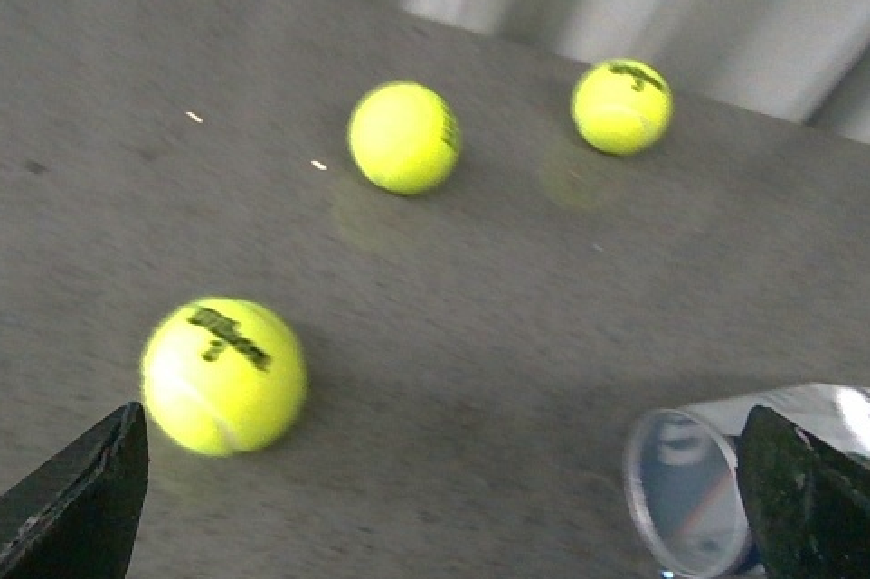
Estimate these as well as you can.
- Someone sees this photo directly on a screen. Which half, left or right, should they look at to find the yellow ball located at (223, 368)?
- left
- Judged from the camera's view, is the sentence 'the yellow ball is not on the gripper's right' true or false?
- true
